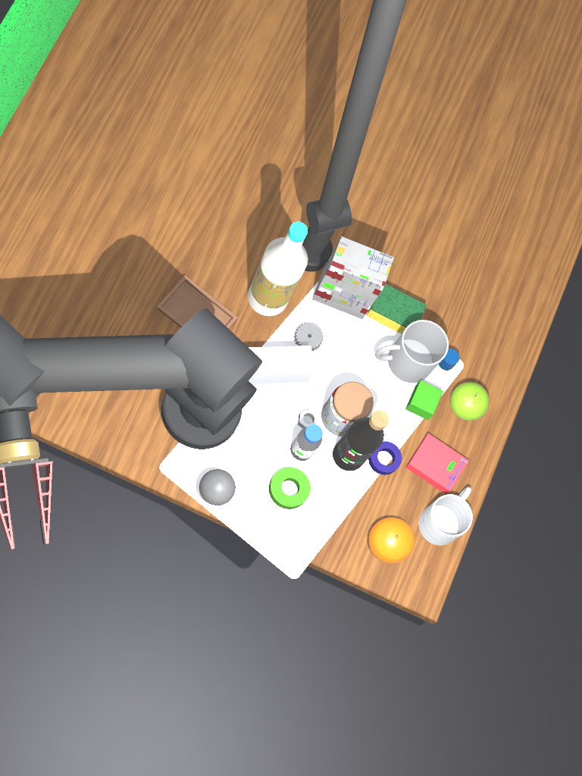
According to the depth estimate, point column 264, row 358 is 2.4 m from the camera.
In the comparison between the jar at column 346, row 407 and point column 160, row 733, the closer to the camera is the jar at column 346, row 407.
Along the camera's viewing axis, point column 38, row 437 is 2.4 m out.
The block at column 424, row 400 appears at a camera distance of 2.5 m.
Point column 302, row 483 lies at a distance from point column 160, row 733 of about 1.0 m.
